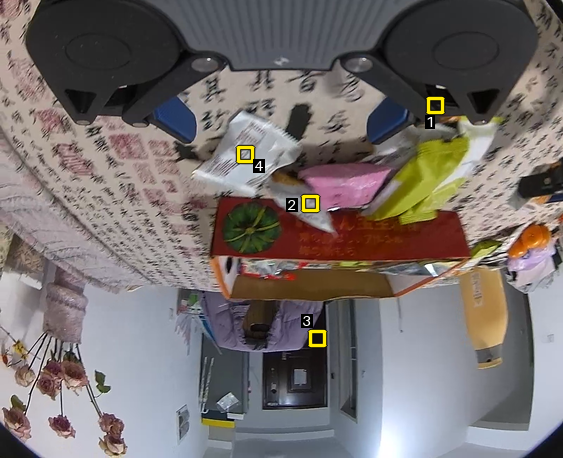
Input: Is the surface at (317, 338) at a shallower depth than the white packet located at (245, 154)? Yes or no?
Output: no
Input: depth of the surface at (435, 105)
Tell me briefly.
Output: 2.8 inches from the camera.
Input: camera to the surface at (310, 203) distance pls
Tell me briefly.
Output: Depth: 8.4 inches.
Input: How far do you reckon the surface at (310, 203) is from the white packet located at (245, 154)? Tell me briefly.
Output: Somewhere around 2.6 inches.
